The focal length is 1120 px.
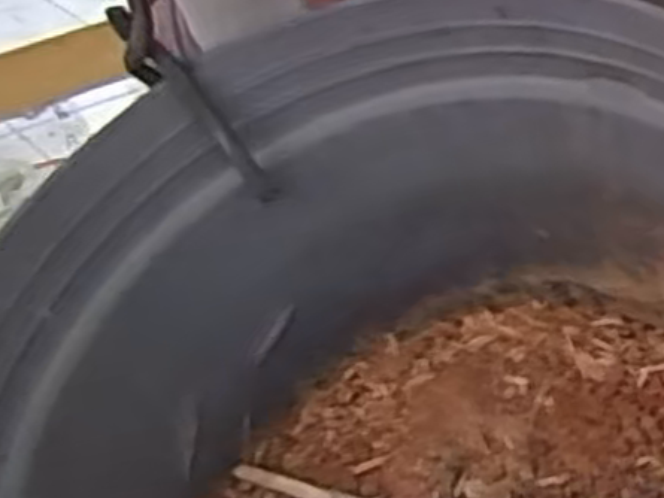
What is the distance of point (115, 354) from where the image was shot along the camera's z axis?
21.3 cm

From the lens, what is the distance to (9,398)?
200mm

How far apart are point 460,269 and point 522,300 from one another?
0.057 ft

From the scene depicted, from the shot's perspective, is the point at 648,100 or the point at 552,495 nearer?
the point at 648,100

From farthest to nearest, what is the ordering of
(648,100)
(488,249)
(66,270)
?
(488,249)
(66,270)
(648,100)

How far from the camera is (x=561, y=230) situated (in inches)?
8.79

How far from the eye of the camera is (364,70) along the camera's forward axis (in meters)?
0.202

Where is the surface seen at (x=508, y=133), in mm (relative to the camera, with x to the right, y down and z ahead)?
(32, -21, 205)

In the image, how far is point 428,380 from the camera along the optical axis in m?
0.240

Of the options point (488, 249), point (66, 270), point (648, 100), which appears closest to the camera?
point (648, 100)

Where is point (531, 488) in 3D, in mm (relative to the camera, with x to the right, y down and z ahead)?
(39, 47, 215)

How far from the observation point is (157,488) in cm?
22.0

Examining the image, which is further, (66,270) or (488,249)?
(488,249)

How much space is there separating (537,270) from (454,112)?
4.9 centimetres

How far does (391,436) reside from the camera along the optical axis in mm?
234

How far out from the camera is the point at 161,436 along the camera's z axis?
0.223m

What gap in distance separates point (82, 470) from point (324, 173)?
6.6 cm

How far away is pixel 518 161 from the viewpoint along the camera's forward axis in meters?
0.210

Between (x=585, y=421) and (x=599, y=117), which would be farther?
(x=585, y=421)

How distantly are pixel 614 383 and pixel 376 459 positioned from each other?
5.1 cm

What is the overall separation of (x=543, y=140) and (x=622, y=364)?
0.180ft

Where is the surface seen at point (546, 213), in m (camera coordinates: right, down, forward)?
(0.043, -0.007, 0.220)

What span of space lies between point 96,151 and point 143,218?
0.015m
